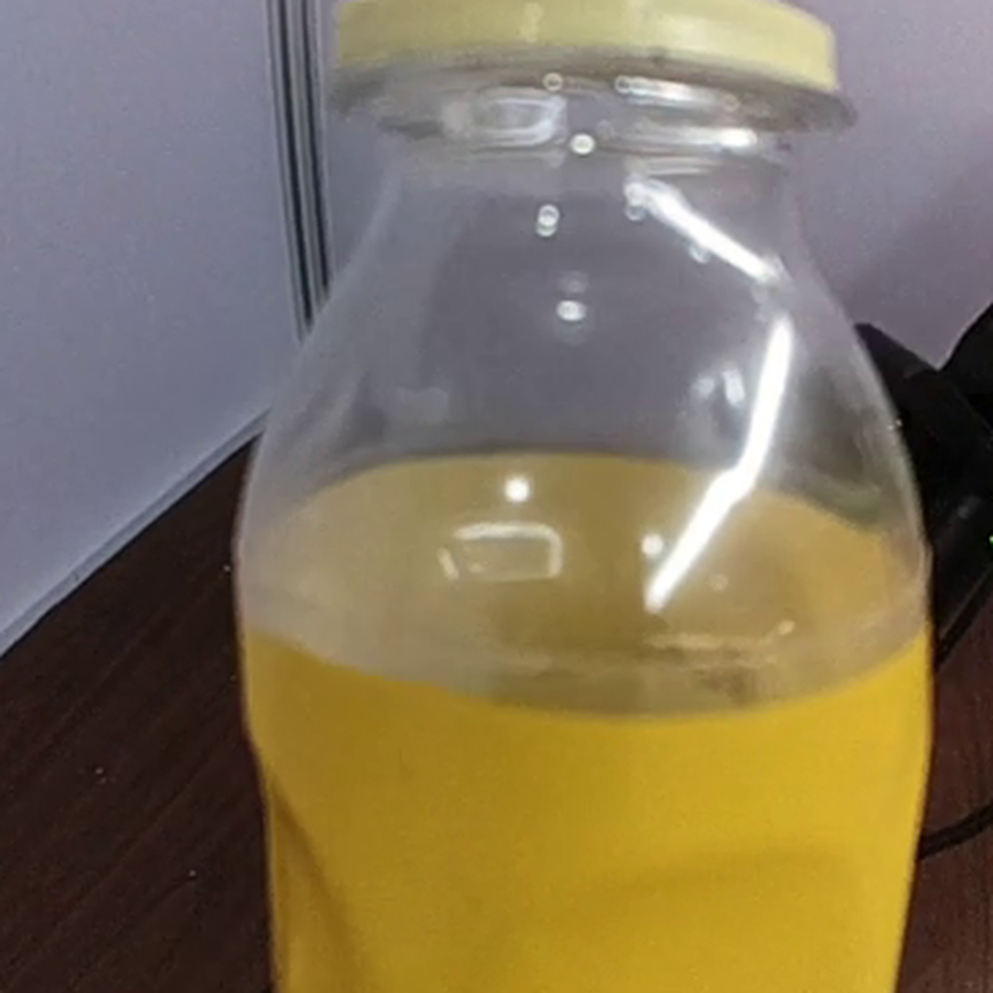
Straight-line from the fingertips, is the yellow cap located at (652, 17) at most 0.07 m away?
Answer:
No.
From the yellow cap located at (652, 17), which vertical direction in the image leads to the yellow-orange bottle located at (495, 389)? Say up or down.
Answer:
Down.
